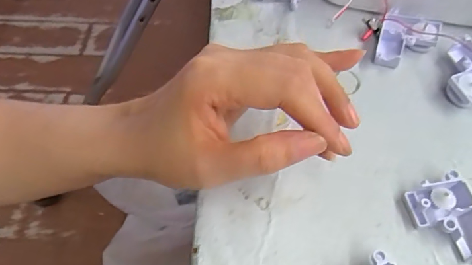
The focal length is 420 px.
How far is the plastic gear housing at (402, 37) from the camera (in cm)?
31.0
